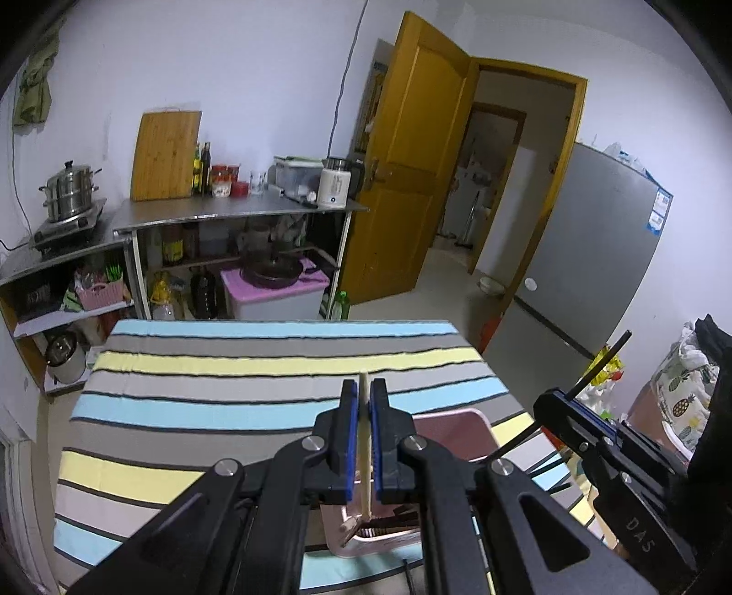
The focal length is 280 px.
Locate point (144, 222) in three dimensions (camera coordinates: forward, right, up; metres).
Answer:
(0.747, -0.780, 0.332)

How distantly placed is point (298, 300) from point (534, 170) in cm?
258.4

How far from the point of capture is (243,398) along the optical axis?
357mm

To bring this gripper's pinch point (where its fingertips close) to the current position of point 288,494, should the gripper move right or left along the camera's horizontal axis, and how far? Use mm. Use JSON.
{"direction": "left", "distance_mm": 18}

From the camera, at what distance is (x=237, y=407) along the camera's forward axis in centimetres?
34.0

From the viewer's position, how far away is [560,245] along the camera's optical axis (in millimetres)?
913

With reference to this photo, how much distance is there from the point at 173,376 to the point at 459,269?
3.12 metres

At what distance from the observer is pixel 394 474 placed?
7.0 cm

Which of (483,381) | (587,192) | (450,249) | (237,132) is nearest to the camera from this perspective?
(483,381)

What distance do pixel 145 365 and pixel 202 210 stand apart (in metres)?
0.82

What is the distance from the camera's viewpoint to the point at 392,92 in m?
1.14

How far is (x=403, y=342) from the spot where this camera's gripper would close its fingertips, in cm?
44.0

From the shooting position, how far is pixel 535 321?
106.9 centimetres

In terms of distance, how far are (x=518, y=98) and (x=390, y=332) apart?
3.13 m

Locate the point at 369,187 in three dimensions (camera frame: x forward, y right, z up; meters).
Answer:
(1.435, 0.042, 0.697)

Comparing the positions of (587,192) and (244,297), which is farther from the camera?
(244,297)

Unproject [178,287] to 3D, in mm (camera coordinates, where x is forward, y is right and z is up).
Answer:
(1259, -974, 146)

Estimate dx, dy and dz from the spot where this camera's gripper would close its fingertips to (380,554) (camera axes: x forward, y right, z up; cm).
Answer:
(9.2, 2.0, -22.5)

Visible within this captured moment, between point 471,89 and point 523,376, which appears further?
point 471,89

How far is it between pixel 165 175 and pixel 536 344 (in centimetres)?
187.0

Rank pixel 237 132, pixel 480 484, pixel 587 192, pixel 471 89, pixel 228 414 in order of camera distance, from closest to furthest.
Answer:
pixel 480 484, pixel 228 414, pixel 587 192, pixel 237 132, pixel 471 89

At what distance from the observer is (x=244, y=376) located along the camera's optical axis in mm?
393

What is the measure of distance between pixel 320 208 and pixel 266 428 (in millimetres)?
1079

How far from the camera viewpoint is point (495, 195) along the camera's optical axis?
2.61 m

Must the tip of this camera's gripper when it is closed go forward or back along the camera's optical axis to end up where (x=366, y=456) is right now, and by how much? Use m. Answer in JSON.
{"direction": "back", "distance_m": 0.023}

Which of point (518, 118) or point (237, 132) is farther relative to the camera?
point (518, 118)

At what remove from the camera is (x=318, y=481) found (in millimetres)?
69
